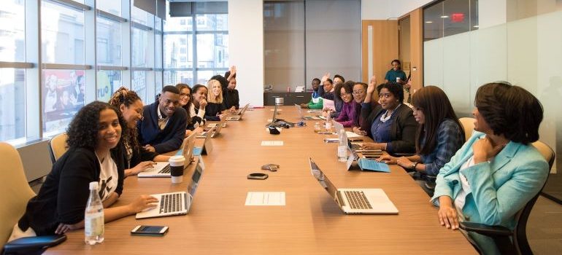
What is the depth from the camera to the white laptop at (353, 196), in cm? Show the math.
Edges: (312, 175), (398, 212)
True size parallel to the image plane ≈ 40.7 cm
Size in the image = sqrt((398 - 312)^2 + (212 - 175)^2) = 94 px
Focal length ≈ 460 px
Depth = focal length * true size / size in the image = 460 * 40.7 / 94 = 199.2 cm
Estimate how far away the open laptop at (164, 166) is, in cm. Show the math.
Edges: (141, 177), (196, 135)
True size parallel to the image plane ≈ 41.7 cm
Size in the image = sqrt((196 - 141)^2 + (177 - 135)^2) = 69 px
Depth = focal length * true size / size in the image = 460 * 41.7 / 69 = 278.0 cm
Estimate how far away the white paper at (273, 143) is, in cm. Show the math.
Edges: (260, 143), (283, 143)
True size parallel to the image plane ≈ 19.4 cm
Size in the image = 283 - 260 = 23 px
Depth = focal length * true size / size in the image = 460 * 19.4 / 23 = 388.0 cm
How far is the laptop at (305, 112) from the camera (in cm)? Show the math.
Edges: (295, 104), (322, 119)
True size parallel to the image plane ≈ 41.7 cm
Size in the image = sqrt((322 - 295)^2 + (119 - 104)^2) = 31 px
Depth = focal length * true size / size in the image = 460 * 41.7 / 31 = 618.8 cm
